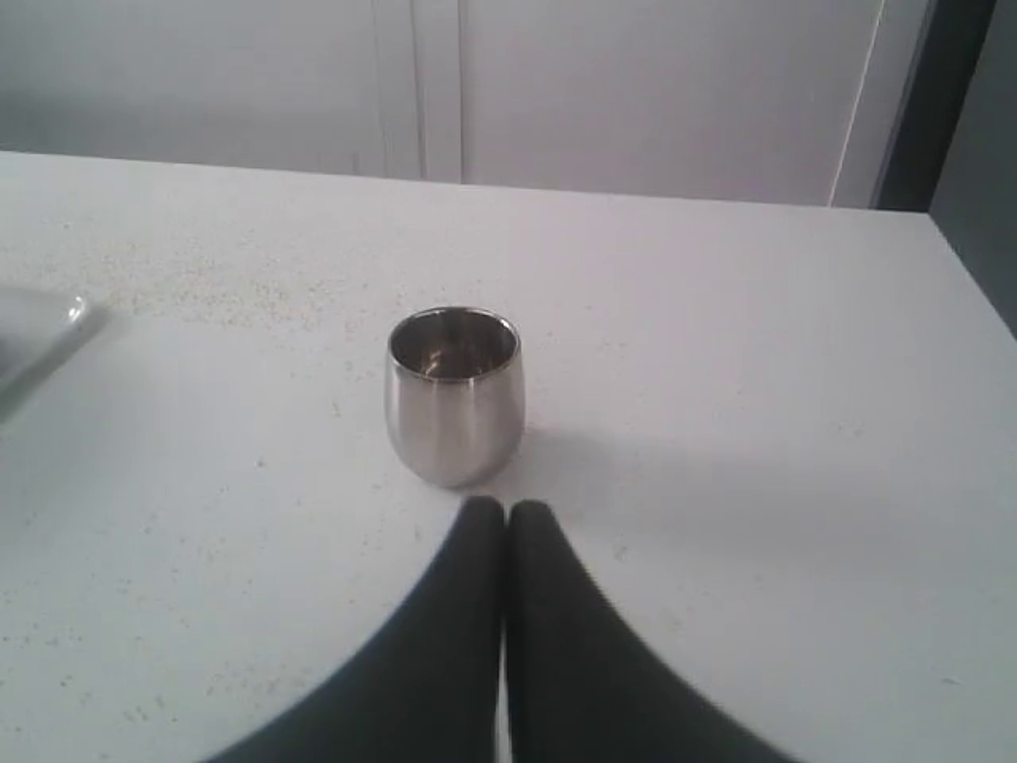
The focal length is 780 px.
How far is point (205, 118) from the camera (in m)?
1.180
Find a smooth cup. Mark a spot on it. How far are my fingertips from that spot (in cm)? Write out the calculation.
Where the fingertips would meet: at (503, 554), depth ≈ 12.0 cm
Smooth cup: at (453, 395), depth ≈ 38.6 cm
Ahead = object depth − fingertip depth = 38.6 − 12.0 = 26.6 cm
Right of the fingertips ≈ -2.6 cm
Down from the fingertips ≈ -0.8 cm
Total distance = √(ahead² + right² + down²) = √(26.6² + (-2.6)² + (-0.8)²) = 26.7 cm
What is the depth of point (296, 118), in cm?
116.0
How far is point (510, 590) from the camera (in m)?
0.093
